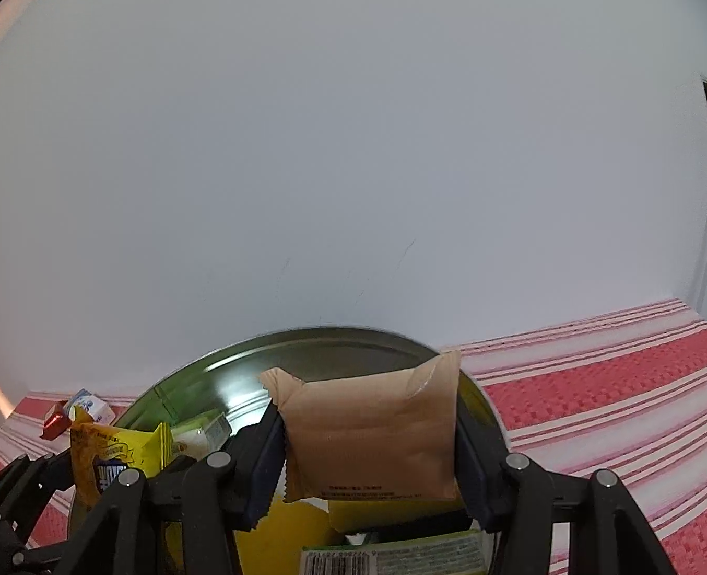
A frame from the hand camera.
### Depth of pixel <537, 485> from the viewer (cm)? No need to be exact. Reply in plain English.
Roughly 6cm from the viewpoint.

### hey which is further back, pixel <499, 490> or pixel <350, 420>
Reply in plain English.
pixel <350, 420>

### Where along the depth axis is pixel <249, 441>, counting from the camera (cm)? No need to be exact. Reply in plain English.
Approximately 8cm.

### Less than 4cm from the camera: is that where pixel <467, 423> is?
Nope.

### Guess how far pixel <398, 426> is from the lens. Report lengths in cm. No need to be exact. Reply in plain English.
The camera is 9cm from pixel <398, 426>.

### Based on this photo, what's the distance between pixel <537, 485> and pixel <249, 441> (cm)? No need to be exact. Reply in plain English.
roughly 8cm

